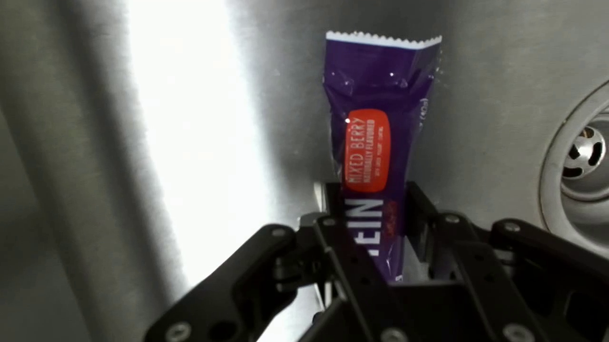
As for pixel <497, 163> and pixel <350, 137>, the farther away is pixel <497, 163>.
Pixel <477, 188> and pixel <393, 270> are 6 centimetres apart.
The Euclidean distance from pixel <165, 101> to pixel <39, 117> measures 5 centimetres.
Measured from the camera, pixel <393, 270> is 16 centimetres away.
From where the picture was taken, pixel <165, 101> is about 16 centimetres away.
